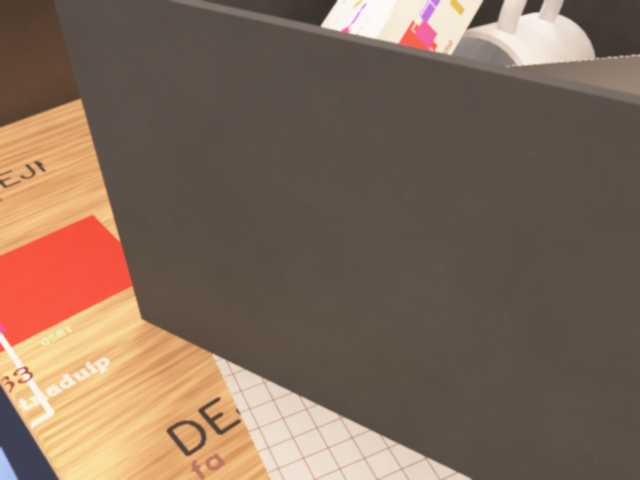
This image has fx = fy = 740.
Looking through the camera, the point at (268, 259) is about 363 millimeters away.
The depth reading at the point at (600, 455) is 312 millimeters.
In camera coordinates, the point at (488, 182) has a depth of 265 millimeters.
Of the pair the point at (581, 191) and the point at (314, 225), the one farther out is the point at (314, 225).
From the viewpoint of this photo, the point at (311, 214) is 327 millimeters away.
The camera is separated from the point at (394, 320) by 336 millimeters.
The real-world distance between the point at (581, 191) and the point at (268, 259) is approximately 164 millimeters.
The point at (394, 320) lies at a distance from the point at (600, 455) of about 103 millimeters.
